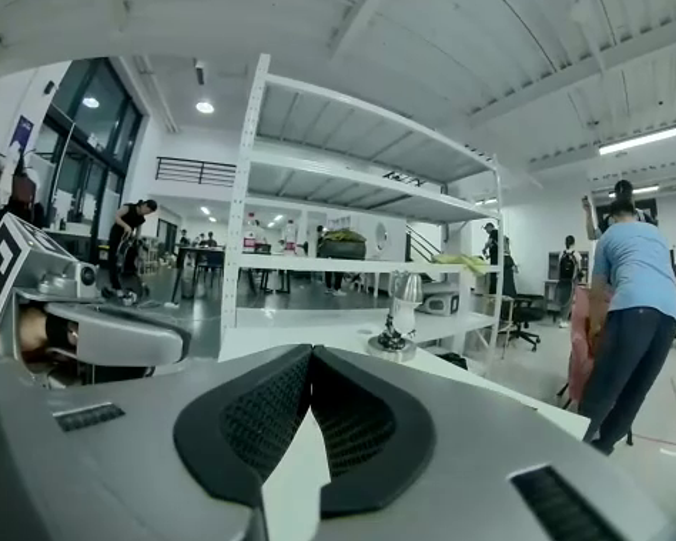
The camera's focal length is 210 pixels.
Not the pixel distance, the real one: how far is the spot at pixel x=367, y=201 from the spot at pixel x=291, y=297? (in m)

2.38

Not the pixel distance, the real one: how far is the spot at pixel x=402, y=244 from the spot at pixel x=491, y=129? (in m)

2.36

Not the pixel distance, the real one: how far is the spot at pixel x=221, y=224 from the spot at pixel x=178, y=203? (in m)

1.52

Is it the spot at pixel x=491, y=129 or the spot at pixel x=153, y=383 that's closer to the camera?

spot at pixel x=153, y=383

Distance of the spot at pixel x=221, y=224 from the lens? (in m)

5.68

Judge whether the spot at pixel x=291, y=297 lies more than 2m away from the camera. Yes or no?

Yes

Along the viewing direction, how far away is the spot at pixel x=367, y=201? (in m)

1.45

